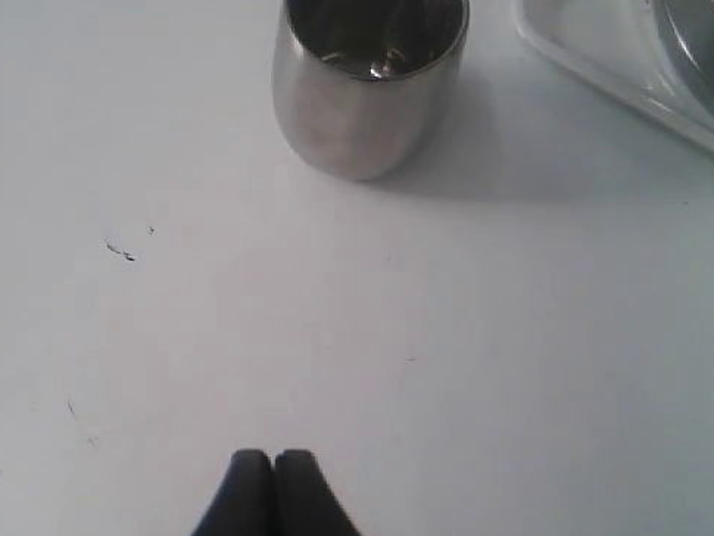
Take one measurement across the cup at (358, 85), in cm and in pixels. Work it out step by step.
True size ~ 6.8 cm
Endpoints: (273, 85), (454, 85)
Size in the image = 454 - 273 = 181 px
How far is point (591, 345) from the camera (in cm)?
29.3
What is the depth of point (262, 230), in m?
0.311
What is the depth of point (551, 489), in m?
0.270
